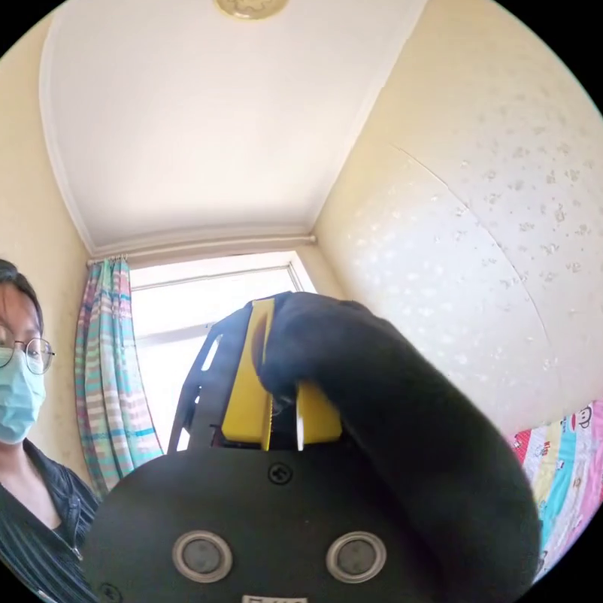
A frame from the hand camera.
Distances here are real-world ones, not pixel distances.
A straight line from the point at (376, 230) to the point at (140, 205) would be 1.84 m long.
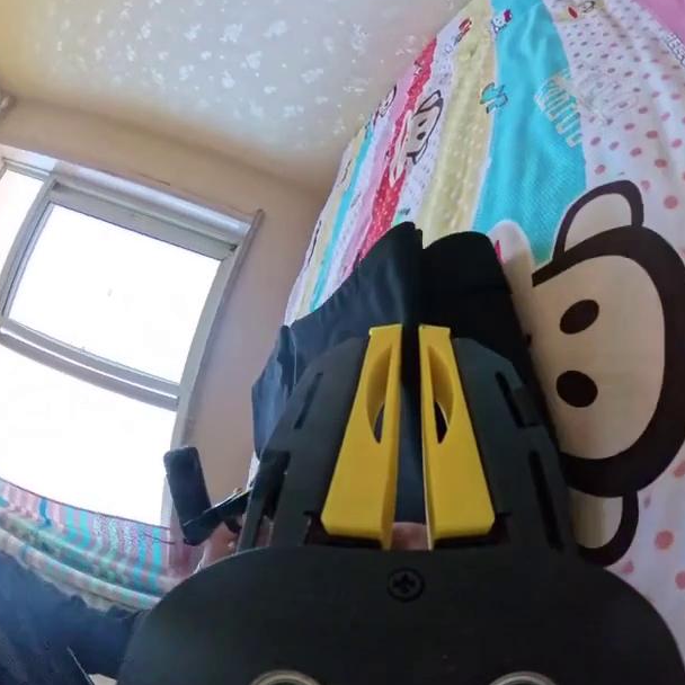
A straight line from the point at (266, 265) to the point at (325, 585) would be 1.42 m long.
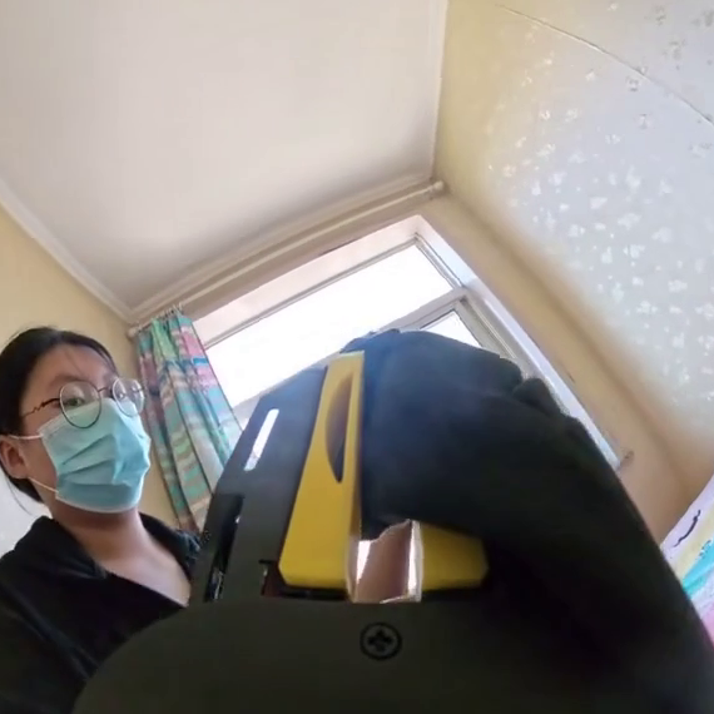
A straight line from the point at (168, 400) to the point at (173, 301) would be 0.63 m long.
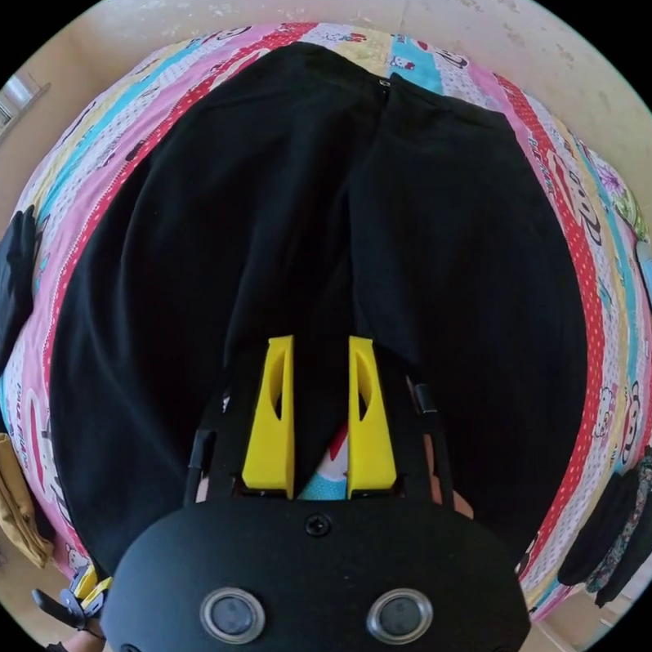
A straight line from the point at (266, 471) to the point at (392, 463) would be 0.04 m long.
